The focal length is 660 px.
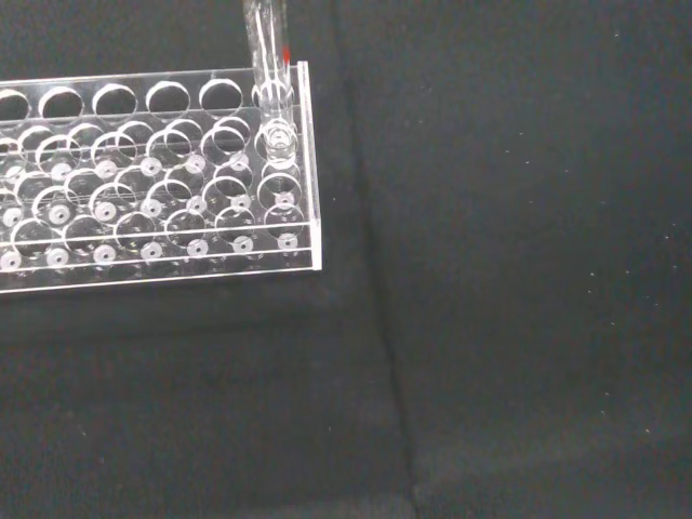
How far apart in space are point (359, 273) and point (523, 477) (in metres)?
0.132

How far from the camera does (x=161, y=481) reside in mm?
321

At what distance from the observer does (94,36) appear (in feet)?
1.299

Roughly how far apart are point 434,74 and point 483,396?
193 millimetres

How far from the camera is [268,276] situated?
0.355 m

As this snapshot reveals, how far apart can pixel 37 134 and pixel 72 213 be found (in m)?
0.043

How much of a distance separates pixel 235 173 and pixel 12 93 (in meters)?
0.108

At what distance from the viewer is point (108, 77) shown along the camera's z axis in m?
0.305

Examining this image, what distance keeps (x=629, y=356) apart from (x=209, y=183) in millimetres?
240

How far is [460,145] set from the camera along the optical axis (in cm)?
38.5

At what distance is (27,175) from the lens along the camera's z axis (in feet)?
1.113

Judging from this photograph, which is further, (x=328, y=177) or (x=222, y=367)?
(x=328, y=177)

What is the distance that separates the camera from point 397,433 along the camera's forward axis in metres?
0.333

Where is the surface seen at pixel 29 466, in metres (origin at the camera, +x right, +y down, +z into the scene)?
(-0.154, 0.099, 0.321)

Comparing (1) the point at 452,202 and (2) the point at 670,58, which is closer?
(1) the point at 452,202

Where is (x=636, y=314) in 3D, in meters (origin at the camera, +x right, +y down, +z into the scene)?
(0.155, 0.029, 0.359)

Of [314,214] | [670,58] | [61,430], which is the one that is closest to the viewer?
[314,214]

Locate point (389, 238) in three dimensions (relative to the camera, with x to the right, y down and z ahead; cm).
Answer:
(2.3, -1.2, 36.5)

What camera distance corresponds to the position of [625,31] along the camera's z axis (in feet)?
1.362

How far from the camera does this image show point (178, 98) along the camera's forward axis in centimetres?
31.9

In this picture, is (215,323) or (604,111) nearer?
(215,323)

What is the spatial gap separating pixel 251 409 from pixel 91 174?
0.482ft

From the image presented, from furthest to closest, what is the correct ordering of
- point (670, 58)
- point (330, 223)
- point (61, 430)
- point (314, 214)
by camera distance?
point (670, 58)
point (330, 223)
point (61, 430)
point (314, 214)
